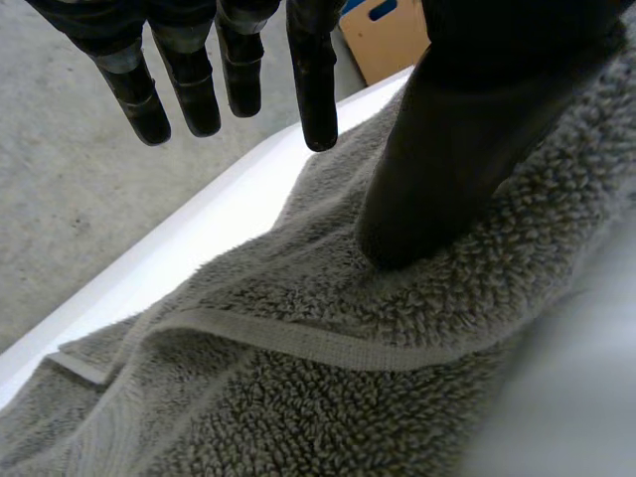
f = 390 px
- If you measured from the camera, would the point at (x=192, y=156) or the point at (x=34, y=222) be closer?
- the point at (x=34, y=222)
- In this picture, how far from the camera is the point at (x=164, y=233), in centimeters? A rough figure will do.
- 58 cm
- Which sits further from the lens, the point at (x=44, y=202) or the point at (x=355, y=41)?
- the point at (x=355, y=41)
- What's the z-distance of the point at (x=17, y=166) from the camera, in centimeters? A rough figure will do.
- 51 cm
- the depth at the point at (x=48, y=97), in centimeters? A rough figure will do.
- 56 cm
- distance the point at (x=164, y=233) and the point at (x=34, y=222)
Give it in centimeters. A rough figure will do.
- 16 cm
- How much distance lies between the point at (x=17, y=166) and the point at (x=192, y=156), point to point, in centimeters? A rough figure will do.
- 28 cm
